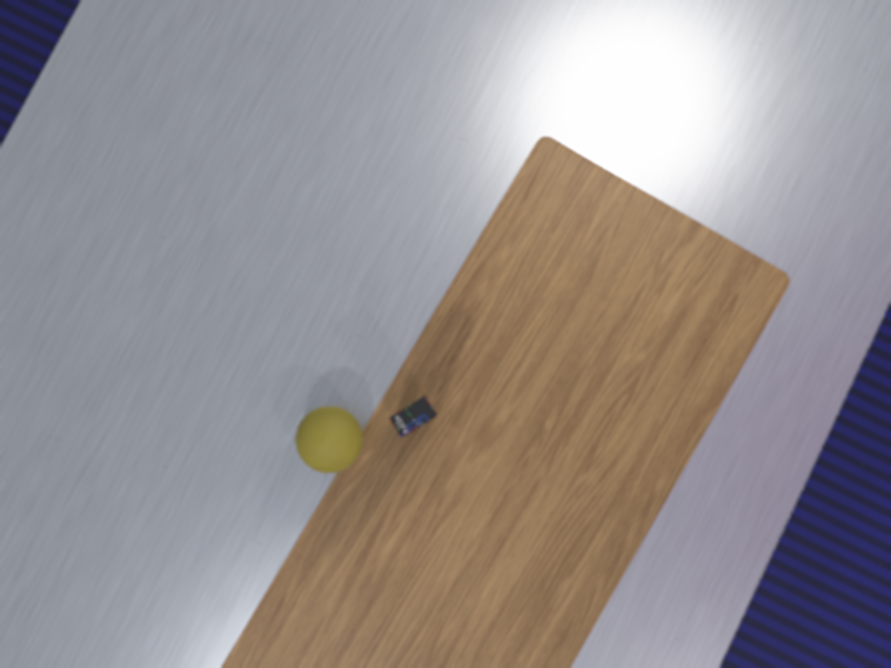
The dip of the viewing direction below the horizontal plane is 85 degrees.
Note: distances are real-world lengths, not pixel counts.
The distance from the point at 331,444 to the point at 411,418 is 7.7 centimeters.
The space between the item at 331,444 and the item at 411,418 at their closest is 2.8 centimeters.
